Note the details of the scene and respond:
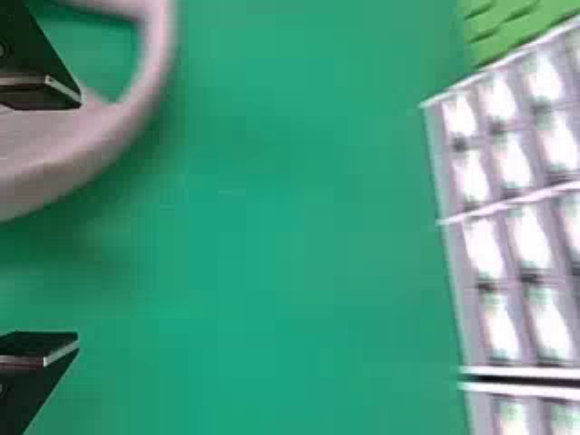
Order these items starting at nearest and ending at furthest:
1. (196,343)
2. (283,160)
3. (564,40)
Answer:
(196,343), (283,160), (564,40)

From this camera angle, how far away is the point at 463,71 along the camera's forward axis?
0.637 metres

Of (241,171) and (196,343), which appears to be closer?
(196,343)

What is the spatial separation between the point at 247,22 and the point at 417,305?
0.325 meters

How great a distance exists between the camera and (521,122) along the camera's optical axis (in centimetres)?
41.8

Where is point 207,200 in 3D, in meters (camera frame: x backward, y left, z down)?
(-0.293, 0.063, -0.013)

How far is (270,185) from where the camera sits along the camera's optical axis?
1.101 ft

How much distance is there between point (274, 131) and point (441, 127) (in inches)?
9.46

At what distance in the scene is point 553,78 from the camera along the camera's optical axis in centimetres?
40.2

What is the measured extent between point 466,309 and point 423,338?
67 millimetres

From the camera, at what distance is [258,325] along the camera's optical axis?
0.289 meters

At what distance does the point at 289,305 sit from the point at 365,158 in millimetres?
190

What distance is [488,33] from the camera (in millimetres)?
638

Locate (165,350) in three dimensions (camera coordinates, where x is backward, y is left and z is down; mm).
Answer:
(-244, 80, 86)

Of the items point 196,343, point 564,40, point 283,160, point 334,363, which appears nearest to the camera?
point 196,343

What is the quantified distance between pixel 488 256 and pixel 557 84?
0.583 feet

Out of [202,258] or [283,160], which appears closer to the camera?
[202,258]

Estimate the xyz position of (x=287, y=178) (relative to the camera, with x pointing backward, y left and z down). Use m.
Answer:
(-0.348, 0.003, -0.034)

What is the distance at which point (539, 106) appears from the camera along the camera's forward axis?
40.6cm

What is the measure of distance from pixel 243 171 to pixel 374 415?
23.1cm

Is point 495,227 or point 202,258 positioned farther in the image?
point 495,227

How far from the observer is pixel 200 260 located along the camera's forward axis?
0.276 metres

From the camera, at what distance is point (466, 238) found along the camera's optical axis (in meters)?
0.440
